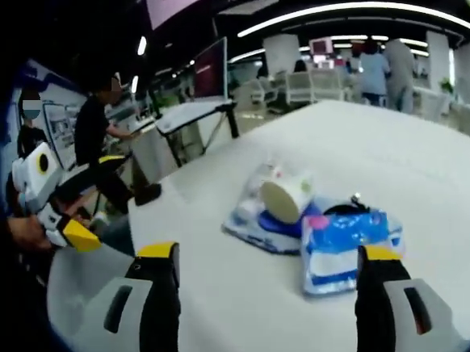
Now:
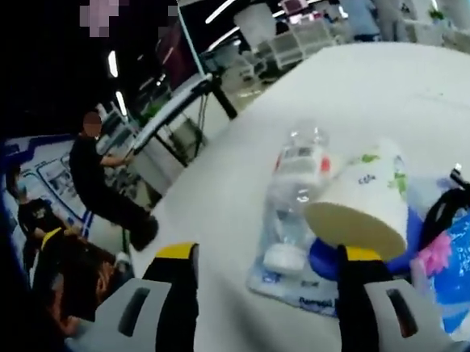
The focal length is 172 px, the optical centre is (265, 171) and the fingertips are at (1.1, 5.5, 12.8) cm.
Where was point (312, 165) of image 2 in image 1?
[271, 173]
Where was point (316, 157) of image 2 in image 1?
[275, 171]
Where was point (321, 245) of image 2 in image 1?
[267, 213]
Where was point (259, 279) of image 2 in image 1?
[230, 223]
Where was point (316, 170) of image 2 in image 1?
[272, 176]
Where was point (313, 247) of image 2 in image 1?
[263, 213]
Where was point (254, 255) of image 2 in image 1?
[229, 214]
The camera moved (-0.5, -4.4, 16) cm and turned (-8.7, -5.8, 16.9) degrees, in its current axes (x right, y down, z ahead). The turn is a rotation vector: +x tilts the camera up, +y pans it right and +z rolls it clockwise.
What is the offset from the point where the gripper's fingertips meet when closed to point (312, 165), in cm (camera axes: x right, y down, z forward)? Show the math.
In image 1: (271, 173)
Lens distortion: small
With the camera's turn undone = (271, 173) rotated by (8.7, 5.8, -16.9) degrees = (285, 143)
Disparity in x = 285 - 312 = -27 px
Pixels from centre = 285 - 265 = 20 px
Depth = (focal length * move right - pixels from centre * move ahead) / disparity = (172 * (-0.5) - 20 * 16) / (-27) = (-86 - 320) / (-27) = -406 / (-27) = 15.0 cm
Right of the camera = (x - centre x) * depth / focal length = (312 - 265) * 15.0 / 172 = 4.1 cm
Down from the camera = (y - centre y) * depth / focal length = (165 - 171) * 15.0 / 172 = -0.5 cm
Offset = (right, down, depth) - fingertips = (4.1, -0.5, 15.0) - (1.1, 5.5, 12.8) = (3.0, -6.0, 2.2) cm
Would closing now pinch that exact spot? no
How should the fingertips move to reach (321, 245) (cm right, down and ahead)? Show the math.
In image 1: (267, 213)
Lens distortion: too large to triangulate
Depth ~ 13.4 cm
Right of the camera ~ 4.9 cm
Down from the camera ~ 6.5 cm
Offset = (right, down, depth) - fingertips = (4.9, 6.5, 13.4) - (1.1, 5.5, 12.8) = (3.8, 1.0, 0.6) cm
Would closing now pinch that exact spot? maybe
